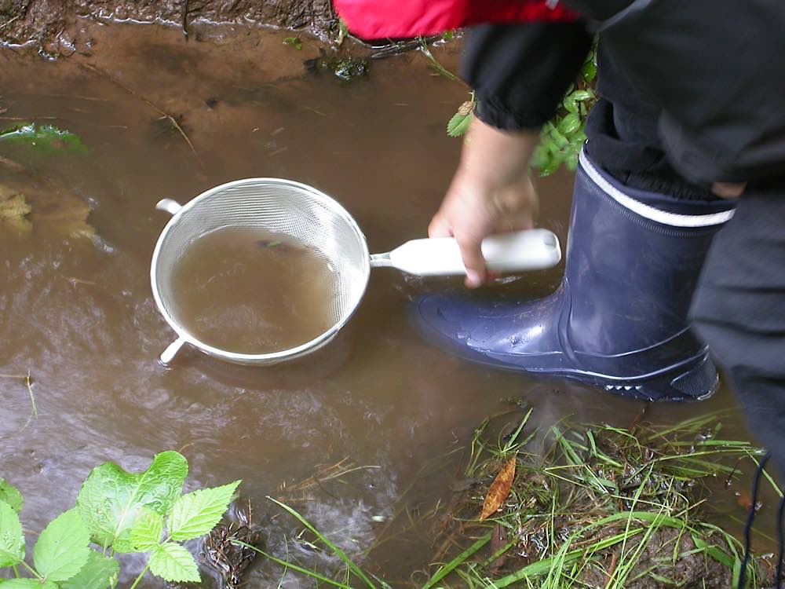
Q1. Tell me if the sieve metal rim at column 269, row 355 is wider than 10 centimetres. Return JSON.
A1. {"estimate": true}

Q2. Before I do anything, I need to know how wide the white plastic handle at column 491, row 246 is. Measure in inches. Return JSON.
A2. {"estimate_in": 1.2}

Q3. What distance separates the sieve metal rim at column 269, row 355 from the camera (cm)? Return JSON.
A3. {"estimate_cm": 83.0}

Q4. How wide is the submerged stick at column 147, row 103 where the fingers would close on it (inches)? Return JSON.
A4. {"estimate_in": 0.2}

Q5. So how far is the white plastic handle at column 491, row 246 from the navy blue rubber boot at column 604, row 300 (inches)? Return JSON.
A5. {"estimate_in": 4.0}

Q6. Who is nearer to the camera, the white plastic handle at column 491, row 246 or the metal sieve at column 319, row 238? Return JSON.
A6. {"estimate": "white plastic handle"}

